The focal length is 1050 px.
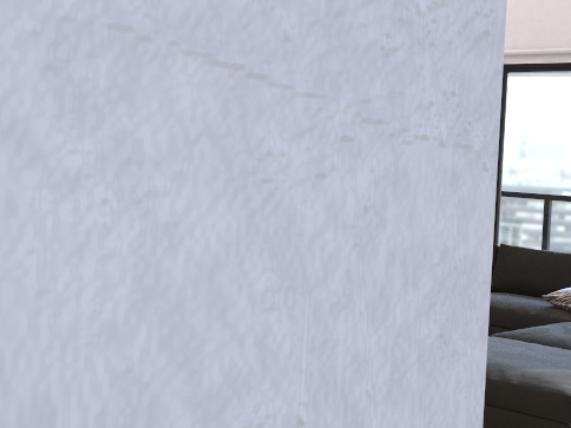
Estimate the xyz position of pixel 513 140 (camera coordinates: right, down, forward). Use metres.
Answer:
(1.76, -0.58, 8.33)

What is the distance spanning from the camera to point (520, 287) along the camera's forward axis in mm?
7593

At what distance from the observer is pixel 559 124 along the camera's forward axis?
8.08 meters

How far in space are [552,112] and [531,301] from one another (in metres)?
1.71

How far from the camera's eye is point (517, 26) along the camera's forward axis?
8.20 meters

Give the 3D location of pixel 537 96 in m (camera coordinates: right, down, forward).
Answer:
(1.91, -0.91, 8.19)

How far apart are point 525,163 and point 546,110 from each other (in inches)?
17.2

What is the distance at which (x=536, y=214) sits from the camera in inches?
324

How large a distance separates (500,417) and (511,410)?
0.06m

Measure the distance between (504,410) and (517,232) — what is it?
379cm

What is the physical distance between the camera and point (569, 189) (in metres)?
8.04

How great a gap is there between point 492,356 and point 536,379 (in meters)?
0.37

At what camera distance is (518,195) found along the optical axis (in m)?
8.32

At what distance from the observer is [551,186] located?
813 cm

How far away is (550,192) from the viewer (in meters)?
8.14

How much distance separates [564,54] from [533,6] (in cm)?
46

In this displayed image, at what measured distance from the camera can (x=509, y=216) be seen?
8370mm

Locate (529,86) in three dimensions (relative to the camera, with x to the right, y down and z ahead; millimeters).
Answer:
(1864, -986, 8234)
